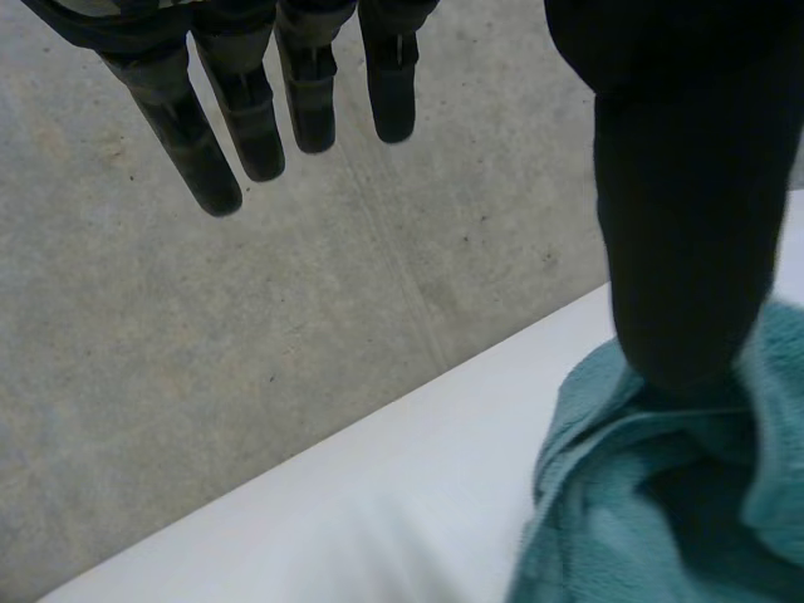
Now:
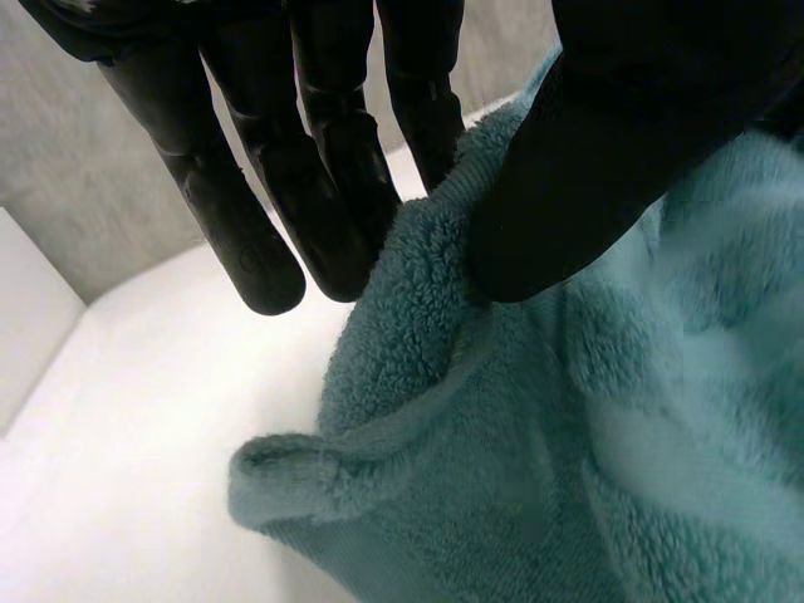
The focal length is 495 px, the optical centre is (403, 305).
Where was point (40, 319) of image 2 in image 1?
out of view
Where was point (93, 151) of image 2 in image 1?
[43, 449]
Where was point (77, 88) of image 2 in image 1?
[37, 391]
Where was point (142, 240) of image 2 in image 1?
[83, 538]
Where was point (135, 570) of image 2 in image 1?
out of view
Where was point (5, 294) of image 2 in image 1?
out of view
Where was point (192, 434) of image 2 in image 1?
out of view
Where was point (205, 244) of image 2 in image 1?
[154, 537]
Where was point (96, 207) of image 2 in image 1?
[36, 508]
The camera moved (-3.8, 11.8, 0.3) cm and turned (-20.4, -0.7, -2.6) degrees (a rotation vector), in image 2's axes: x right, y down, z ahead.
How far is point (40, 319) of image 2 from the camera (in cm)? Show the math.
Same point in image 1: out of view, so can't triangulate
Depth by eye ≈ 49.6 cm
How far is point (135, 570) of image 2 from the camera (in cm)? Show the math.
Same point in image 1: out of view, so can't triangulate
Depth by eye ≈ 20.5 cm
